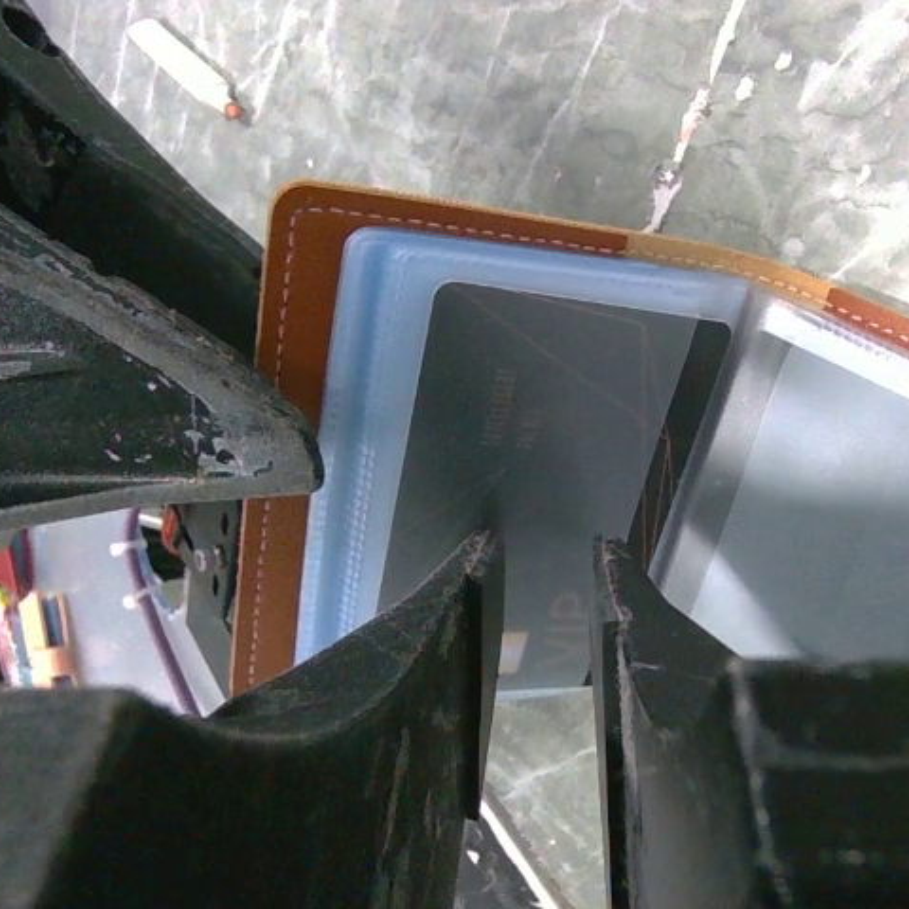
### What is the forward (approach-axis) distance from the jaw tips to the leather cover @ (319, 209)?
~2.1 centimeters.

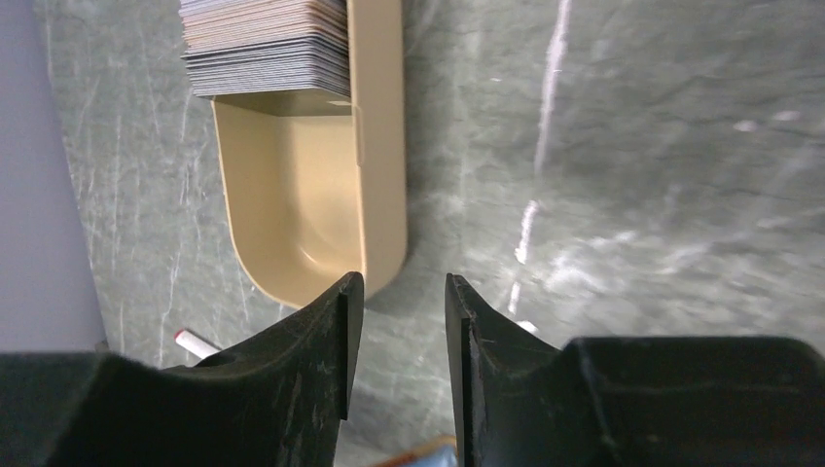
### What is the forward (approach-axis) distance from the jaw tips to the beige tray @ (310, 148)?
~11.8 centimeters.

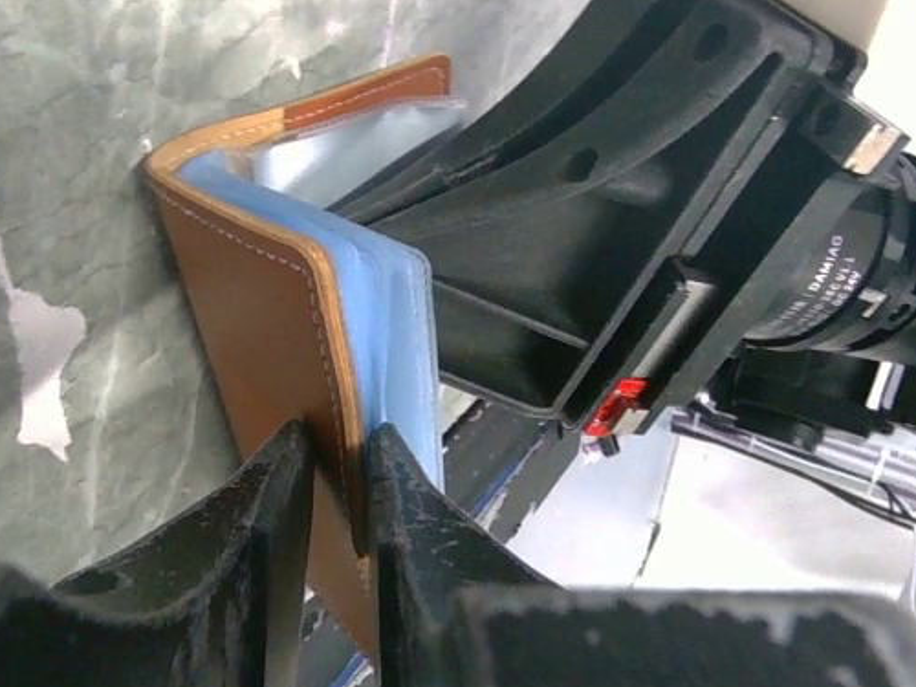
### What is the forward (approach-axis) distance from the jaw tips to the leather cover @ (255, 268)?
~1.9 centimeters.

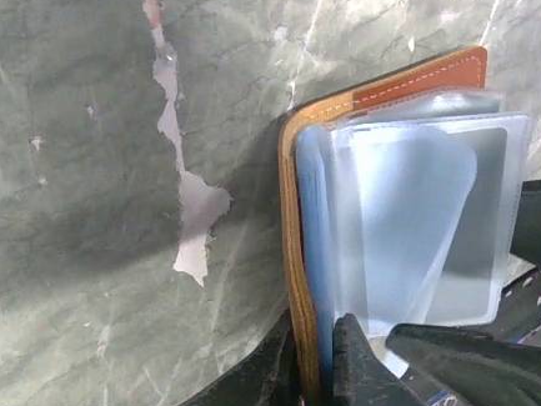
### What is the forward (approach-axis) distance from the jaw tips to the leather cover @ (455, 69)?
~8.8 centimeters.

